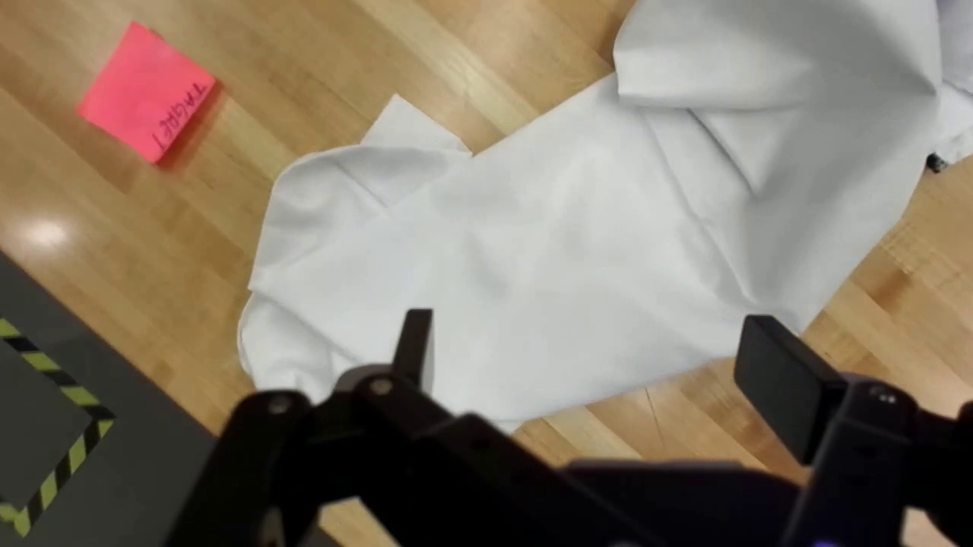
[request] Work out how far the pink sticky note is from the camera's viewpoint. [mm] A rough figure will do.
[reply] Approx. 397 millimetres.
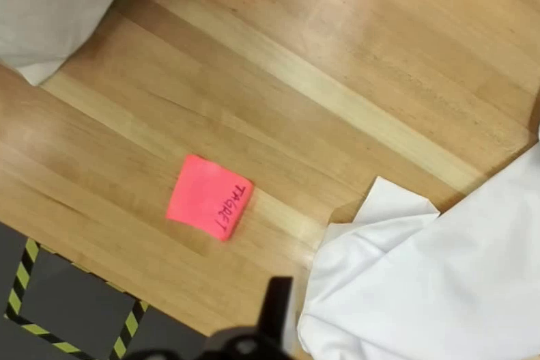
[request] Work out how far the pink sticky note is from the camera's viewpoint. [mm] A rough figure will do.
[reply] Approx. 511 millimetres.
